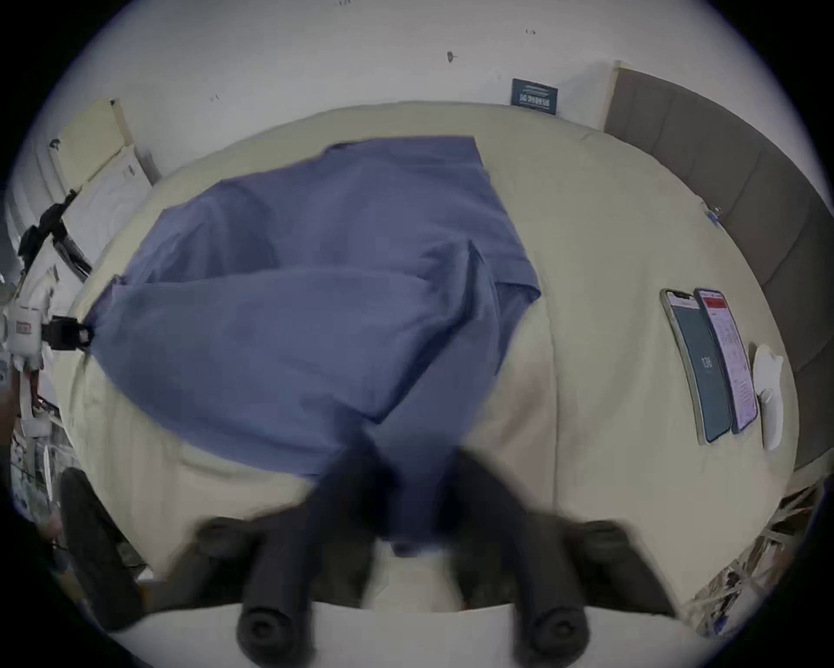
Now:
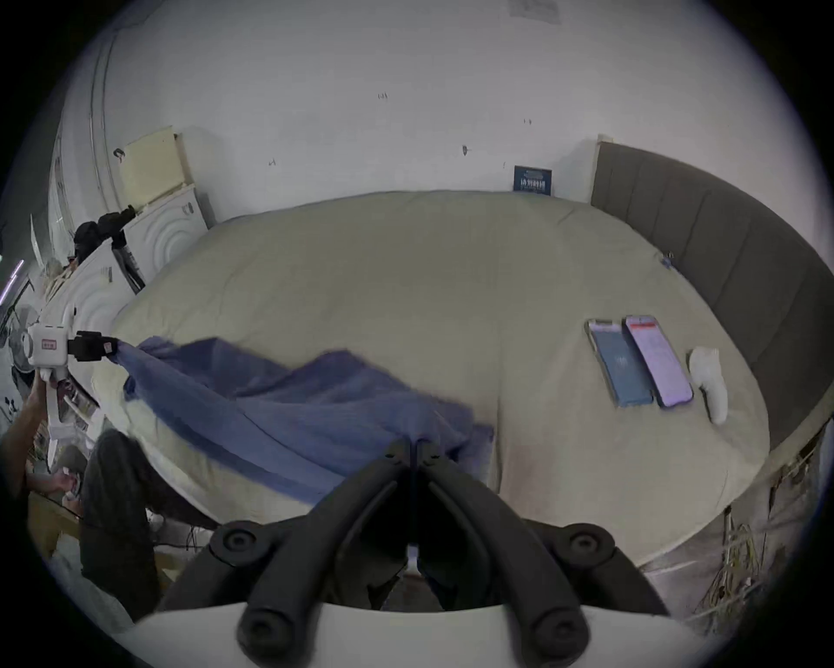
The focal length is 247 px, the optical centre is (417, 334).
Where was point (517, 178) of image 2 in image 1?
[516, 92]
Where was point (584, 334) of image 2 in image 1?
[663, 315]
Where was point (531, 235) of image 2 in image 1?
[552, 149]
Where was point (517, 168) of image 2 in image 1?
[516, 82]
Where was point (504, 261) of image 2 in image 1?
[526, 177]
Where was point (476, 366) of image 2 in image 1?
[507, 393]
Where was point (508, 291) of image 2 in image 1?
[544, 224]
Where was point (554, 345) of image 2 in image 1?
[633, 336]
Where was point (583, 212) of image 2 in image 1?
[603, 137]
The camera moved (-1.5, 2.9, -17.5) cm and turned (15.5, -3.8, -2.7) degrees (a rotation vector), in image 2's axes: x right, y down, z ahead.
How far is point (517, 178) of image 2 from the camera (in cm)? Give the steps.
Match in image 1: (516, 92)
Lens distortion: too large to triangulate
Depth by eye ~ 90.3 cm
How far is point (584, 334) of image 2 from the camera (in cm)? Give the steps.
Match in image 1: (663, 315)
Lens distortion: too large to triangulate
Depth by eye ~ 30.2 cm
